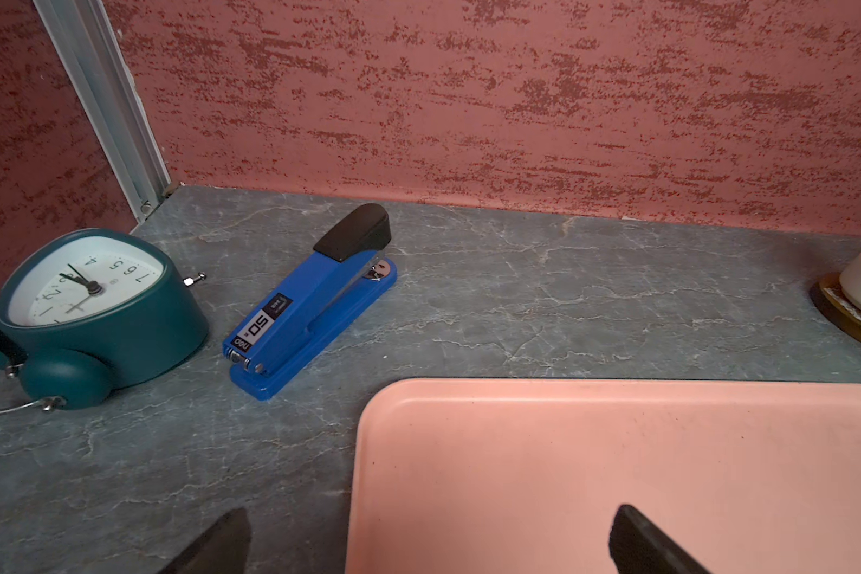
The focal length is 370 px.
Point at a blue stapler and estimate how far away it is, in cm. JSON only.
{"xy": [341, 279], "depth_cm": 25.4}
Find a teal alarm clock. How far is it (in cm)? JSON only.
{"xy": [92, 320], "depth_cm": 18.8}
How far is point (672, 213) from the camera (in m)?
0.468
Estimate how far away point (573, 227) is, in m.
0.408
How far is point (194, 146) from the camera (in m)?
0.402
